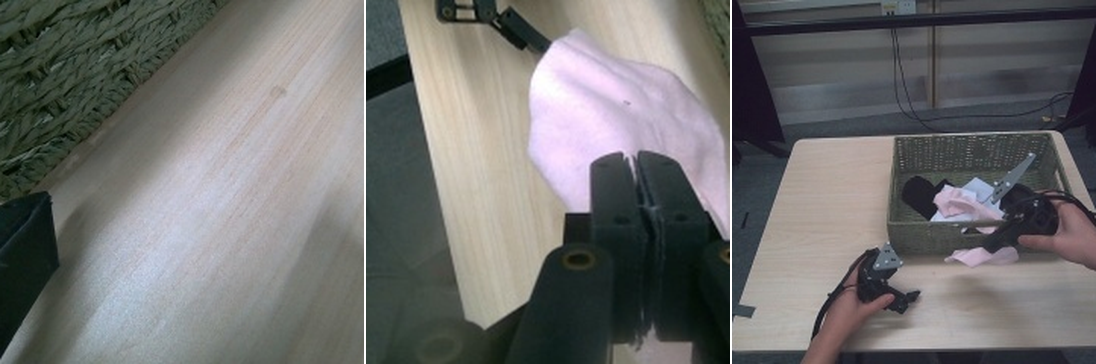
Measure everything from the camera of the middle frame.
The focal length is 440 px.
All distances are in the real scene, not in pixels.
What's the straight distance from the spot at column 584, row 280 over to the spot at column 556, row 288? 0.4 centimetres
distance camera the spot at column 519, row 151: 27.5 centimetres
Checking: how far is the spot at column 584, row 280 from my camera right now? 6.6 centimetres
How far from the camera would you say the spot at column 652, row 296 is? 8.4 centimetres
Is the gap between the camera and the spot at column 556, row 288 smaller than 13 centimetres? yes
